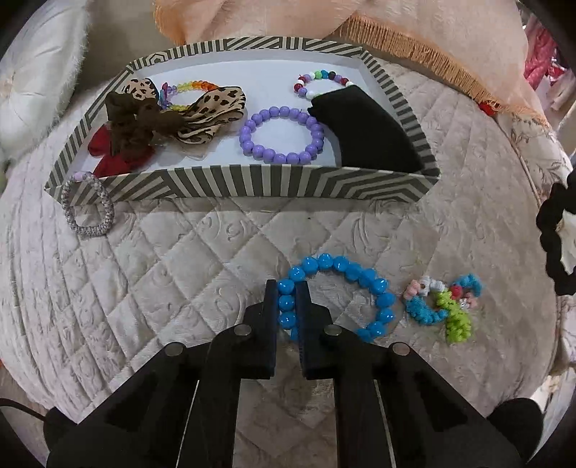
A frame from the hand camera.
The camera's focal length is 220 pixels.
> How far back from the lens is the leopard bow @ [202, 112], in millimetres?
156 mm.
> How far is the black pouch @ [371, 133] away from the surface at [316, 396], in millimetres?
163 mm.
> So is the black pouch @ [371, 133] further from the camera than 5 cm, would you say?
Yes.
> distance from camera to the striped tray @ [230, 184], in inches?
5.0 in.
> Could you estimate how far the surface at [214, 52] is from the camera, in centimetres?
20.5 cm.
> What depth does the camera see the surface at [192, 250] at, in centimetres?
13.1 cm.
